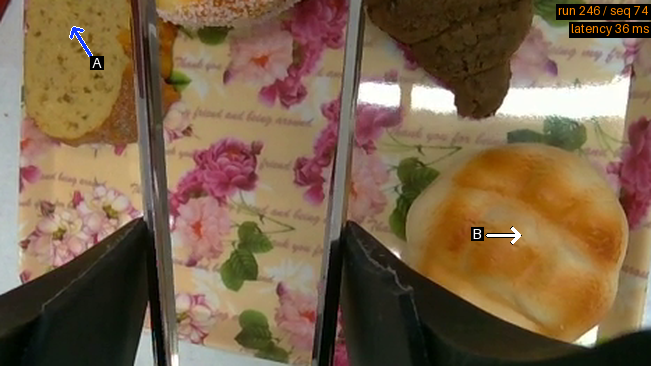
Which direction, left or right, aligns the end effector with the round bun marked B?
right
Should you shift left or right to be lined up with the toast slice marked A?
left
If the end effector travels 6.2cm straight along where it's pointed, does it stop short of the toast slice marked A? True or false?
True.
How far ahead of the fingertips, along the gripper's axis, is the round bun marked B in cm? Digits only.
1.9
